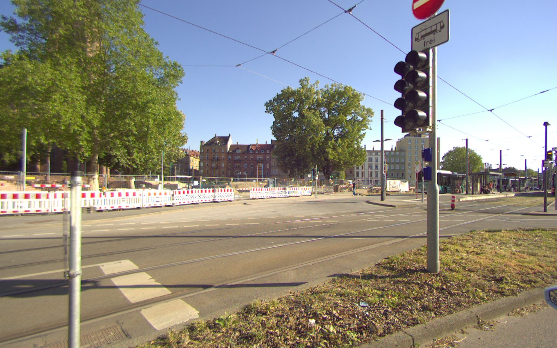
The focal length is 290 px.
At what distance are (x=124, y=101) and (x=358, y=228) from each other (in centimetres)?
2523

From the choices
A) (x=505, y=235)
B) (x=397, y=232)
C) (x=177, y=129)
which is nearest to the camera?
(x=505, y=235)

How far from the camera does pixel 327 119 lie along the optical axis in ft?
202

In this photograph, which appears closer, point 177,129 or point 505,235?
point 505,235

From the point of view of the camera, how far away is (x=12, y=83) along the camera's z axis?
21738 mm

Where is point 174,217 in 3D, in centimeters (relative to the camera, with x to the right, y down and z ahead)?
(-439, 165, 1176)

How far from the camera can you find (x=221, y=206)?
18.1 metres

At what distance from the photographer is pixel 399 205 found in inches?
705

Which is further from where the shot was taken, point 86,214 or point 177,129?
point 177,129

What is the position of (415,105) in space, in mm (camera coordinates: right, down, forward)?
(2011, -1008, 4261)

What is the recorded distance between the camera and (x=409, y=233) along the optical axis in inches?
328

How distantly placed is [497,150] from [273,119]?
40.9 metres

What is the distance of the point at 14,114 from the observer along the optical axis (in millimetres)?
24027

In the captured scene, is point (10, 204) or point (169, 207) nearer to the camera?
point (169, 207)

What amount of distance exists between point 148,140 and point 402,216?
85.2 ft

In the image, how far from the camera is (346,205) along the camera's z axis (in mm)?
17395

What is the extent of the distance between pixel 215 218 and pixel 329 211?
18.4 feet

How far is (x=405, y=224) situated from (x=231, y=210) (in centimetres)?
858

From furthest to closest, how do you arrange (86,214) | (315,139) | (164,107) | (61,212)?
(315,139)
(164,107)
(61,212)
(86,214)

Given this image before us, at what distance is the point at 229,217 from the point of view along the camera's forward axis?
11644mm

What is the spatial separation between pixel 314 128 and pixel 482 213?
40.5 meters

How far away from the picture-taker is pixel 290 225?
9531mm

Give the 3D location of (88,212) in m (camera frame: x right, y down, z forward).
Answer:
(-9.03, 1.65, 13.43)
